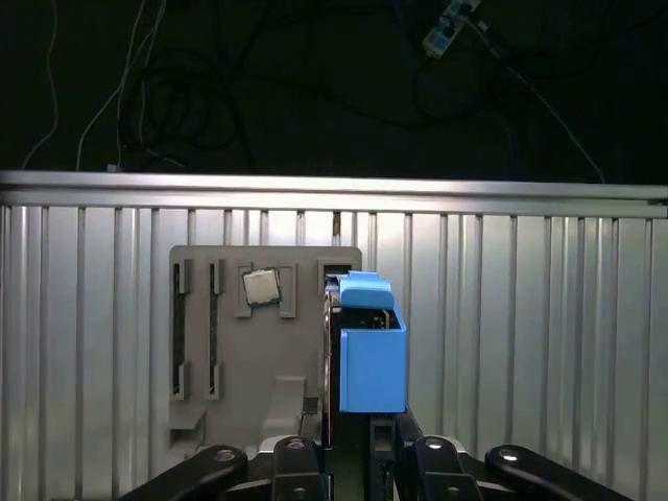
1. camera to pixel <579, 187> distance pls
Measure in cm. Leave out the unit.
46.3
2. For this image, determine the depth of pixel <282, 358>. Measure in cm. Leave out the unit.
44.7
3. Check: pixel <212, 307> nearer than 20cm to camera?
no
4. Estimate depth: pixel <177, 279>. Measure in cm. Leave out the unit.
42.4
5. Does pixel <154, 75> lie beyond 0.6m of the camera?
yes
